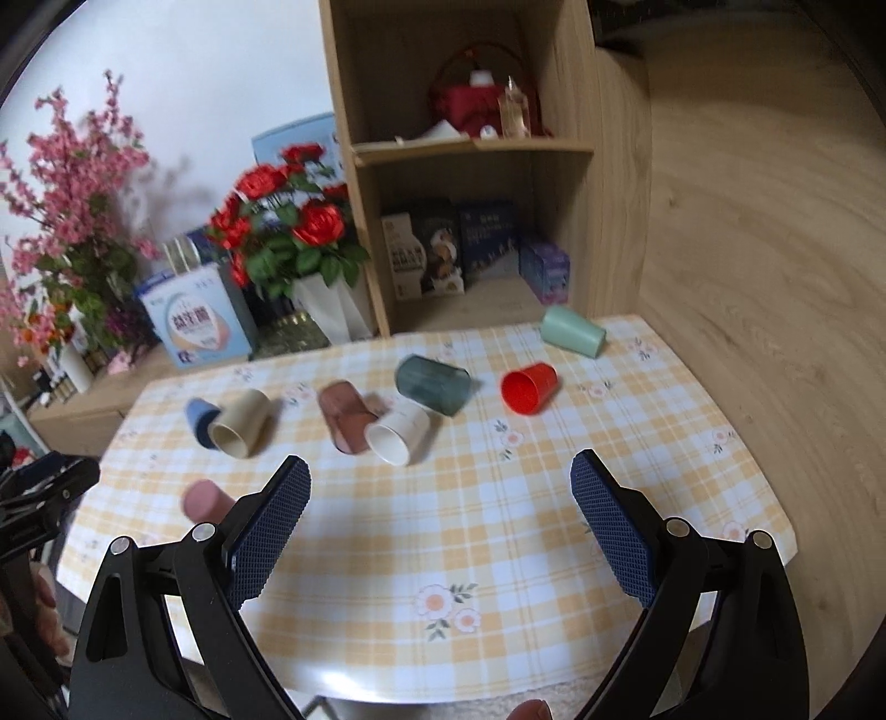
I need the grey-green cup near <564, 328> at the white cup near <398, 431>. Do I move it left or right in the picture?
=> left
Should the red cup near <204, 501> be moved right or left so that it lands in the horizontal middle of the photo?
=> right
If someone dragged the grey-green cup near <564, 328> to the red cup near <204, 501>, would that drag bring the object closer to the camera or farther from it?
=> closer
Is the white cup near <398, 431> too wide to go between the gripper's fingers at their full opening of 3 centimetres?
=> Yep
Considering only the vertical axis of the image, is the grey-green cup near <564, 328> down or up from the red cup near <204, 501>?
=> up
